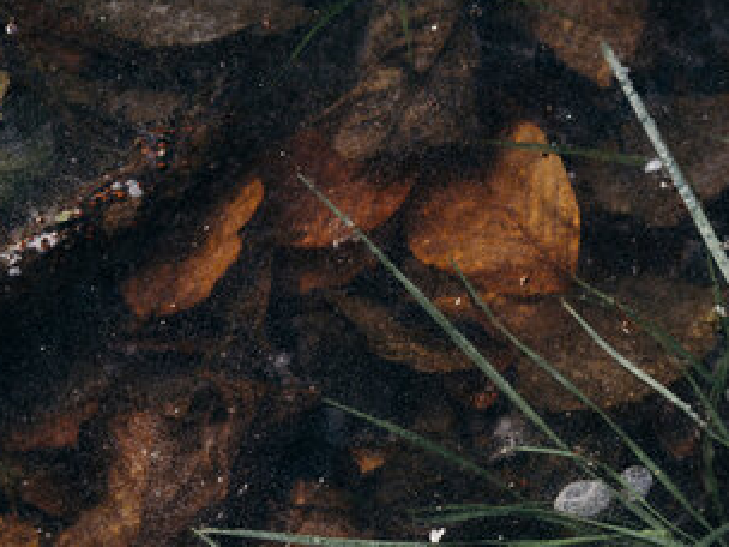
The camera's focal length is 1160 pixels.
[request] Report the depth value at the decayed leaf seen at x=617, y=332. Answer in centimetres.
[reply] Around 37.7cm.
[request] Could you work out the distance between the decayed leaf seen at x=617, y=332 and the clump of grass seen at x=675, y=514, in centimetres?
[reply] Around 6.3cm.
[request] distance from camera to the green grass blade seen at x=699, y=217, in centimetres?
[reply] Around 35.8cm.
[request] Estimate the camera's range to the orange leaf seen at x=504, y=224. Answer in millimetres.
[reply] Around 380mm.
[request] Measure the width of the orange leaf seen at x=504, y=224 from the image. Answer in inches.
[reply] Around 2.2in.
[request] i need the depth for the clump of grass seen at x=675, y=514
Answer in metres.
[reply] Around 0.382m.
